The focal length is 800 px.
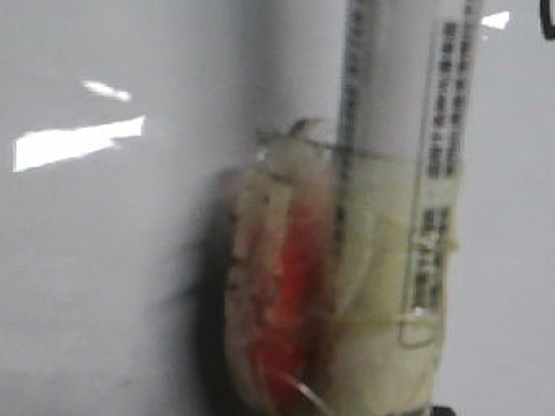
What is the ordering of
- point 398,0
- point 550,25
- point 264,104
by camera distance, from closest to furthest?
point 398,0 → point 264,104 → point 550,25

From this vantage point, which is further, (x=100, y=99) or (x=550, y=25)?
(x=550, y=25)

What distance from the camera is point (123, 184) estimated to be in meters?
0.093

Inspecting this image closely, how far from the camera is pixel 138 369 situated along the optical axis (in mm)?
98

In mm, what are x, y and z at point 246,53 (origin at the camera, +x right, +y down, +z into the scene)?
(-4, -18, 98)

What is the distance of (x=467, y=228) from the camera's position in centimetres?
12.1

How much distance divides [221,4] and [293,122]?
0.67 inches

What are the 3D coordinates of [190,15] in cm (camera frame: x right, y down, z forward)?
(-1.0, -2.1, 9.3)

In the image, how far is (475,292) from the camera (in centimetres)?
12.5

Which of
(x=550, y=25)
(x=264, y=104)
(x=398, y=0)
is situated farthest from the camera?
(x=550, y=25)

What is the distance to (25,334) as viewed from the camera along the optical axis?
0.298ft

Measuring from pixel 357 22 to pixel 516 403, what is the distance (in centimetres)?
8.5

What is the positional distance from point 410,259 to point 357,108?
0.017 metres

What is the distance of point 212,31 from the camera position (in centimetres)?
9.5

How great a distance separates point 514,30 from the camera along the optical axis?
118mm

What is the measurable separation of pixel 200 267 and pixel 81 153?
21 millimetres

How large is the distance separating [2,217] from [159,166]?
0.057 ft

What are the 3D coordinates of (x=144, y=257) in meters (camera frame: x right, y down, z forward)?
(-0.015, 0.006, 0.096)

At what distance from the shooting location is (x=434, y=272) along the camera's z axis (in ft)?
0.282

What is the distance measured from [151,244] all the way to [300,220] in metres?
0.018

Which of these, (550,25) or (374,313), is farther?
(550,25)

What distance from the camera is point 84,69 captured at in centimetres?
8.8

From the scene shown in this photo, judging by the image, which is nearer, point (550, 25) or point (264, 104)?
point (264, 104)
